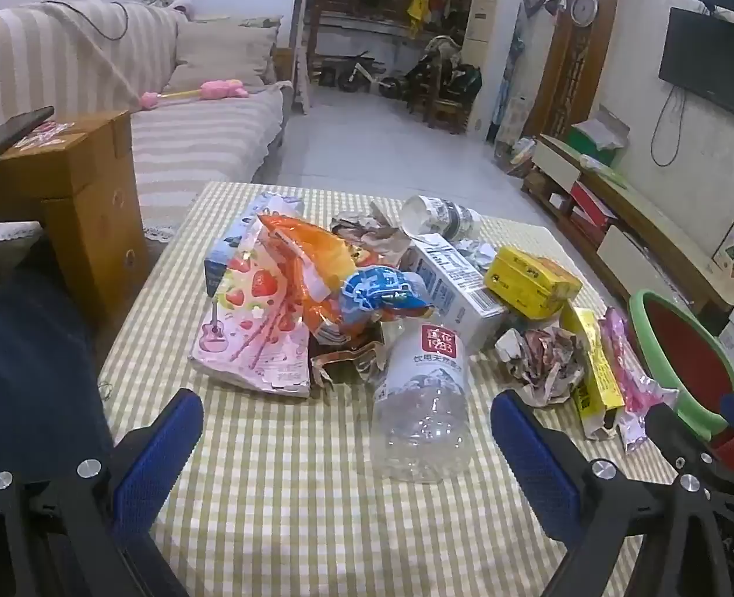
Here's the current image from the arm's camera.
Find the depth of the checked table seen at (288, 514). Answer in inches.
about 6.9 inches
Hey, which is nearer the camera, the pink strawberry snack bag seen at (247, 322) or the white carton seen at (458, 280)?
the pink strawberry snack bag
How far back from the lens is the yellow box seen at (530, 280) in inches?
about 10.0 inches
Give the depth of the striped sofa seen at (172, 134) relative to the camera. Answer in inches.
about 31.2 inches
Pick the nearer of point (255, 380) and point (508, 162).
point (255, 380)
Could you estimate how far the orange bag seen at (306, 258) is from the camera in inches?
about 9.5 inches
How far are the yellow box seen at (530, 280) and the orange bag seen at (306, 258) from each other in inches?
about 6.6 inches
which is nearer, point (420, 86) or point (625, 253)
point (625, 253)
